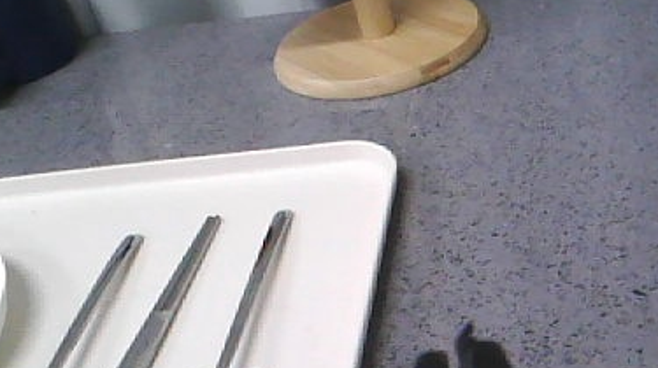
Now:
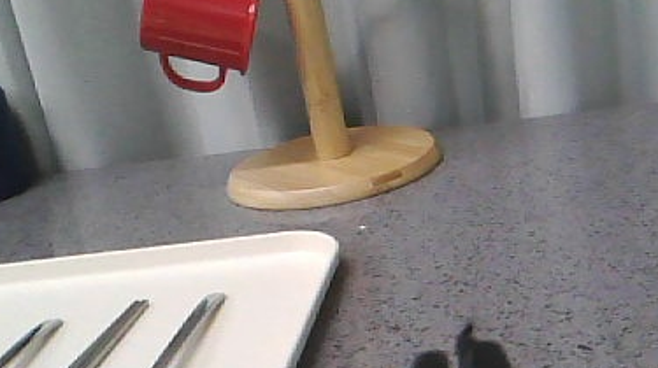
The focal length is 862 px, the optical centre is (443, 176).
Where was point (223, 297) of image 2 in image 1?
[292, 215]
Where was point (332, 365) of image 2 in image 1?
[402, 302]
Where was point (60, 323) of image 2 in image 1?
[141, 239]
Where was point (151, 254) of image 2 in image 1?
[215, 162]
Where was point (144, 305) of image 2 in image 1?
[218, 222]
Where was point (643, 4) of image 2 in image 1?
out of view
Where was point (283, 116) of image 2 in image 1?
out of view
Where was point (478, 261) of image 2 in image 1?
[532, 178]
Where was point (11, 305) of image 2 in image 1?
[90, 214]
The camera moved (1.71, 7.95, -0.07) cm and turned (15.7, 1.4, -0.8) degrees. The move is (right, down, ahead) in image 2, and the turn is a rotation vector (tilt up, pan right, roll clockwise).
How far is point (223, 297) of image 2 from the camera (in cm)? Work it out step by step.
Match in image 1: (292, 215)
Lens distortion: small
Corrected for the turn = (292, 215) rotated by (-15.7, -1.4, 0.8) degrees = (259, 459)
Shift in y = 459 - 297 = 162 px
Pixels from centre = 459 - 176 = 283 px
Depth = (focal length * move down - pixels from centre * move ahead) / shift = (862 * 7.95 - 283 * (-0.07)) / 162 = (6852.9 - (-19.81)) / 162 = 6872.71 / 162 = 42.4 cm
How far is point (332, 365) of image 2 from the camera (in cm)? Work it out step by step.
Match in image 1: (402, 302)
Lens distortion: small
Corrected for the turn = (402, 302) rotated by (-15.7, -1.4, 0.8) degrees = (373, 560)
Shift in y = 560 - 365 = 195 px
Pixels from centre = 560 - 176 = 384 px
Depth = (focal length * move down - pixels from centre * move ahead) / shift = (862 * 7.95 - 384 * (-0.07)) / 195 = (6852.9 - (-26.88)) / 195 = 6879.78 / 195 = 35.3 cm
